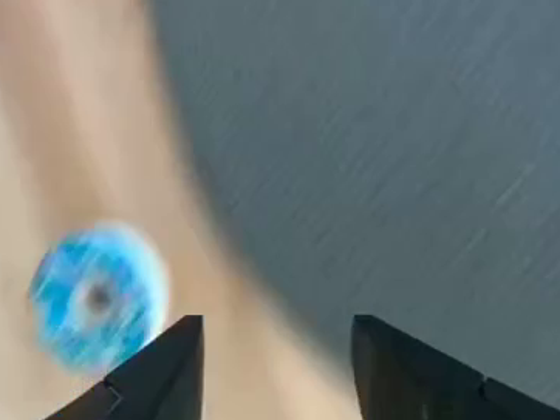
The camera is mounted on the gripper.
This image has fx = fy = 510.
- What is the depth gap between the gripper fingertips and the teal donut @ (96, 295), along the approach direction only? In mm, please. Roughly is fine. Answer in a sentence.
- For the fingertips to be even with the teal donut @ (96, 295), the arm must advance 70 mm.
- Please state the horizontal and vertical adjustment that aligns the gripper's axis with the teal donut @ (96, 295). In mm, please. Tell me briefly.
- Move 63 mm to the left and 21 mm down.
